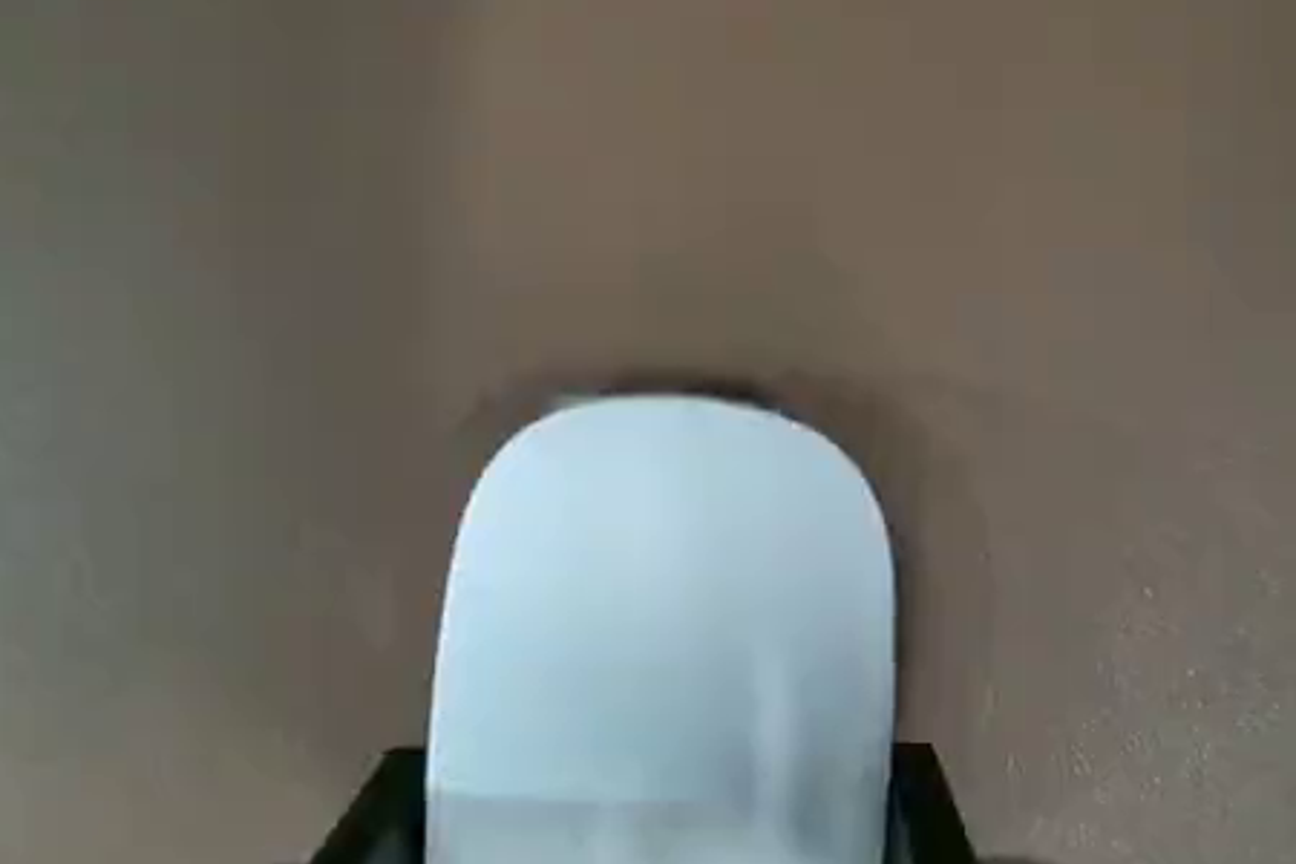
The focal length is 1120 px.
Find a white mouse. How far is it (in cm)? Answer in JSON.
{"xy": [663, 681], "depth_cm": 13.5}
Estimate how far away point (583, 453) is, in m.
0.14
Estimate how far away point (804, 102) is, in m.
0.15
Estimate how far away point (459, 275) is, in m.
0.15
